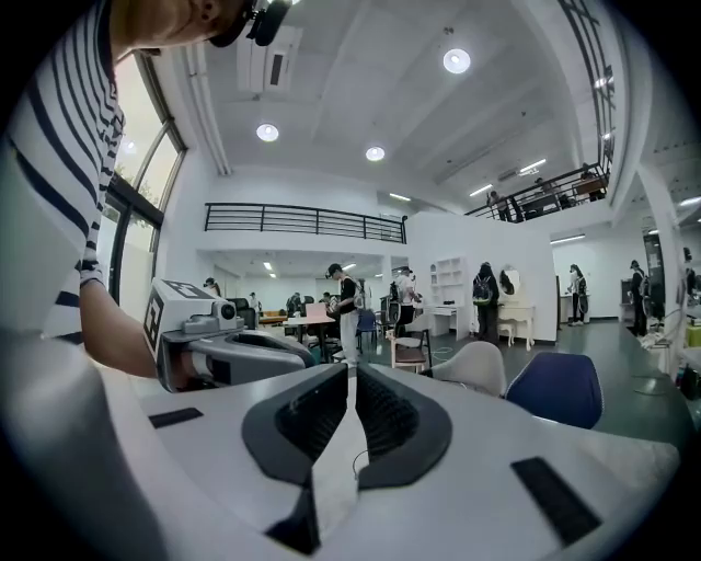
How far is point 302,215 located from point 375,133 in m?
3.42

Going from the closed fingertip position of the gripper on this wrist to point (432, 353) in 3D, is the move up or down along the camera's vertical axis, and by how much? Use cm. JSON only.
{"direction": "down", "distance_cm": 124.2}

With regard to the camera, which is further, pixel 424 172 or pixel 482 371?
pixel 424 172

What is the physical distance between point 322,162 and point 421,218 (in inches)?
140.05

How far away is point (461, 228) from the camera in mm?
3439

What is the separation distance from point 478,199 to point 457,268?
5.84m

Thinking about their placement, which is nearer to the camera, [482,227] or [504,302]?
[504,302]

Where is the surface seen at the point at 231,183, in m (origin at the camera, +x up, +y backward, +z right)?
(2.786, -3.649, -3.384)

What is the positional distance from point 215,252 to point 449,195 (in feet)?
30.48

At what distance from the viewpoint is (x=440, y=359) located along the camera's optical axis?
237.6 cm

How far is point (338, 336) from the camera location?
9.700ft

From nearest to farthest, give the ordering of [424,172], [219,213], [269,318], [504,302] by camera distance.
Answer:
[504,302]
[219,213]
[424,172]
[269,318]

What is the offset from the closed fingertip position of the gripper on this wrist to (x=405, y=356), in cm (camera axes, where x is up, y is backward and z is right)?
(-76.7, -158.6, 60.1)

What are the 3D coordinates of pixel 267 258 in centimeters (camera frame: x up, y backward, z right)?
(78.3, -496.1, -270.3)

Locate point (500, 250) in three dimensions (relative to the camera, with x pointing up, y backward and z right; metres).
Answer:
(0.646, -2.650, 2.978)

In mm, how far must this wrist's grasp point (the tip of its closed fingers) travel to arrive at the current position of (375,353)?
3185

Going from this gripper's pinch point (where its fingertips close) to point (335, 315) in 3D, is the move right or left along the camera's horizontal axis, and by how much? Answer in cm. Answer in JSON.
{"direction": "left", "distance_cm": 23.3}

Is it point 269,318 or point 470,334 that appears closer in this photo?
point 470,334

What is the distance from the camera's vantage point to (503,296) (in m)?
2.57

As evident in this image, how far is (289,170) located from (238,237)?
2524 millimetres

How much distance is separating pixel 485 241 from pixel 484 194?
541.6cm

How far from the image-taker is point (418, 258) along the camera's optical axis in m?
4.79

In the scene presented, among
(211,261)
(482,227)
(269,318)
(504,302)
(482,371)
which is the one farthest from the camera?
(269,318)

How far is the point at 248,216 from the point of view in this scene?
3772 millimetres

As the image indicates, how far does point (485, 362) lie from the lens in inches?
29.47

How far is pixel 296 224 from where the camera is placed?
4.24 meters

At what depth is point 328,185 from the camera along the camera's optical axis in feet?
15.31
